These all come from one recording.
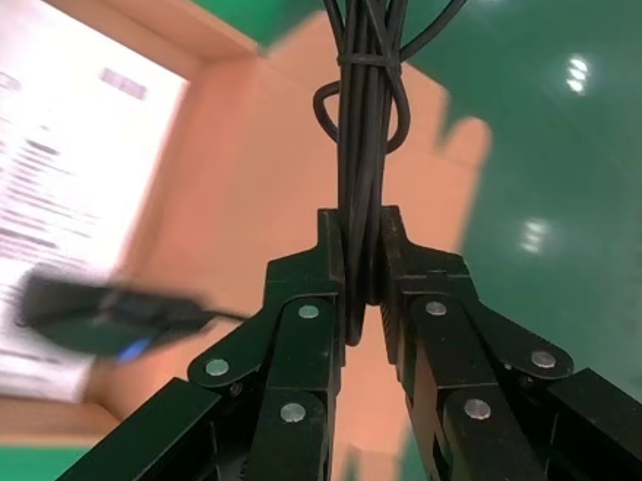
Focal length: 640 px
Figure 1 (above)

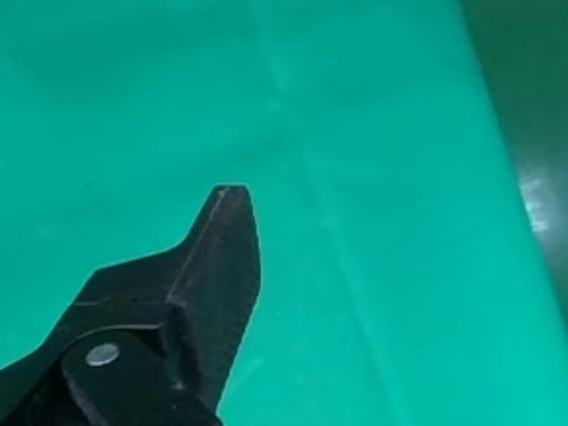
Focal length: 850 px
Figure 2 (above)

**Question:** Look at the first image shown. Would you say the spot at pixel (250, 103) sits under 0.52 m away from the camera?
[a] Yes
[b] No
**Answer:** a

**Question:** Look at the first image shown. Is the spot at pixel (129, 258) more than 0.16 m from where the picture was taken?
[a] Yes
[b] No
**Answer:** a

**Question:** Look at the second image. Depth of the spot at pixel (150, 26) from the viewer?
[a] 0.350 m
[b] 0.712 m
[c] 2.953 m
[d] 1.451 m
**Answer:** a

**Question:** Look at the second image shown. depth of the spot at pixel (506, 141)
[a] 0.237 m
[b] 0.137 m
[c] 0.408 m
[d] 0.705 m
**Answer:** c

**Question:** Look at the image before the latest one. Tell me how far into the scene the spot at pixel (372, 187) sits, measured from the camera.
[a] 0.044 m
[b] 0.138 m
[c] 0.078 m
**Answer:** b

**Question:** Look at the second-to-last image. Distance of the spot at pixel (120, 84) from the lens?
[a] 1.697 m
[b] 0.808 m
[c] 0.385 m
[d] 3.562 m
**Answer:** c

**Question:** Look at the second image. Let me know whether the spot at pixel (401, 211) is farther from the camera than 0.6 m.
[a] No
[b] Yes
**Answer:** a

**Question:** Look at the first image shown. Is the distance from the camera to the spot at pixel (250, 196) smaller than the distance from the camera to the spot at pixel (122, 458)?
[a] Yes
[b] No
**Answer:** b

